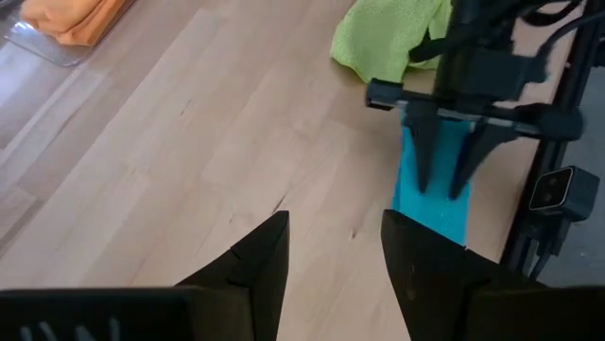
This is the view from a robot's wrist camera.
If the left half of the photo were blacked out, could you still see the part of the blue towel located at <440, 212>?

yes

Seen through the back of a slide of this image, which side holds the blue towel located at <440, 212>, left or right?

left

